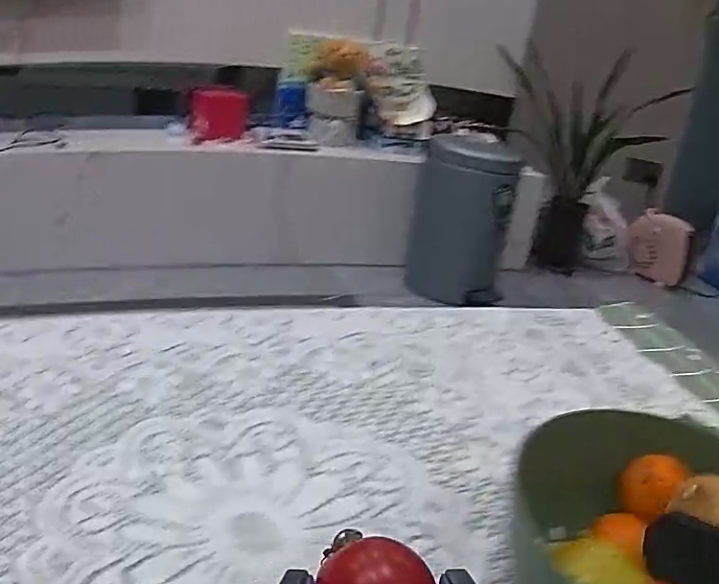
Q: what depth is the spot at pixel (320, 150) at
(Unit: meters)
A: 1.89 meters
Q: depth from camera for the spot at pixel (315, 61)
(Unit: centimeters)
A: 193 centimeters
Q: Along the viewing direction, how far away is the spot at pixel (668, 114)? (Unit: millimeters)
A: 2404 millimeters
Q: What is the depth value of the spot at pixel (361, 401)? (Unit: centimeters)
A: 53 centimeters
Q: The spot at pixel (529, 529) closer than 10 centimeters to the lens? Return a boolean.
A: False
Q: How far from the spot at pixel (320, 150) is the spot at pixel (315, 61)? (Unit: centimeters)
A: 27 centimeters
